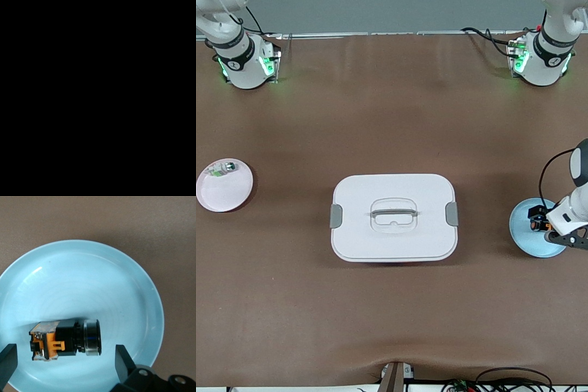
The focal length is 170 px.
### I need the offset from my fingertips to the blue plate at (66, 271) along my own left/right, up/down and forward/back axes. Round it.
Right 0 cm, up 8 cm and forward 2 cm

